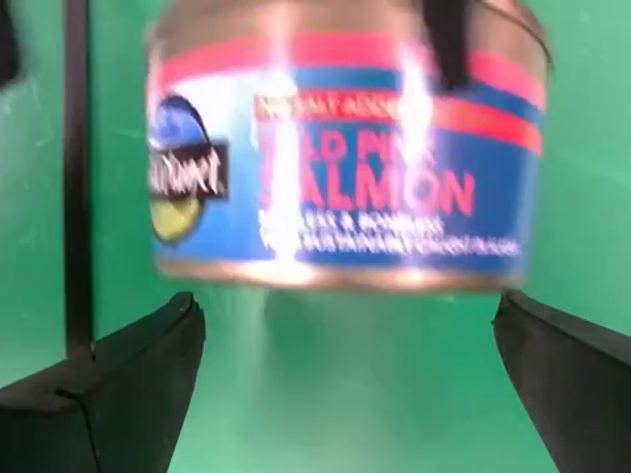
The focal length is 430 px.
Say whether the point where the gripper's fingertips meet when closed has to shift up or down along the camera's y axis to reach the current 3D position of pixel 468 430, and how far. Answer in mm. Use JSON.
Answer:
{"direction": "down", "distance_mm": 36}

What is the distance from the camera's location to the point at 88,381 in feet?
0.203

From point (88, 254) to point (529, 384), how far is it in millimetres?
147

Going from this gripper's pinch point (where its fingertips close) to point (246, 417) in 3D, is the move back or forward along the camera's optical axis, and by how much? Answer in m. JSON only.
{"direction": "forward", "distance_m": 0.027}

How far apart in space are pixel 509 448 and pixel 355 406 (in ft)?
0.147

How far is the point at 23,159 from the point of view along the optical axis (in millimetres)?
166

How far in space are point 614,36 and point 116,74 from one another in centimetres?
16.9

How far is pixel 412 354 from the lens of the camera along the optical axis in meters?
0.129

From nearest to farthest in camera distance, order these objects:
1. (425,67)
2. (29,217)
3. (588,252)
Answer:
(425,67)
(588,252)
(29,217)

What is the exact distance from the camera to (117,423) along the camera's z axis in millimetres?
66

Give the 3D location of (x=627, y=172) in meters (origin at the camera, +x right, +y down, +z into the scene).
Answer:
(0.089, -0.018, 0.122)

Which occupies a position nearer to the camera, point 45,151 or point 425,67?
point 425,67

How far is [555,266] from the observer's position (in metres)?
0.123

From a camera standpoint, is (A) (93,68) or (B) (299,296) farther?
(A) (93,68)

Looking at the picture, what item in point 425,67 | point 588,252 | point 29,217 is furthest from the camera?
point 29,217

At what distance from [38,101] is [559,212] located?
0.192m

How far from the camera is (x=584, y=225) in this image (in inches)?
4.83

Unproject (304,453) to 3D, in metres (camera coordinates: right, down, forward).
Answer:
(-0.004, 0.068, 0.132)

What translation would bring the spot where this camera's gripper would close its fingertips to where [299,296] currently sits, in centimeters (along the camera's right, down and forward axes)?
(-1.4, -0.1, 2.8)

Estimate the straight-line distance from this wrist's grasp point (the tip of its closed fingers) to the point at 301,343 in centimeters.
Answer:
3.3

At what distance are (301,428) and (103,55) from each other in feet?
0.510

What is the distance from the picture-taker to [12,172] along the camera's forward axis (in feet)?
0.546

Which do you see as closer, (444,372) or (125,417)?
(125,417)

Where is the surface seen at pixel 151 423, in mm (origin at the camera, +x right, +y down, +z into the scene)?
(-30, 34, 77)

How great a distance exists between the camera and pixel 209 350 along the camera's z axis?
142 millimetres

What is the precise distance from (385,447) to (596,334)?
73mm

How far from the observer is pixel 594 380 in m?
0.073
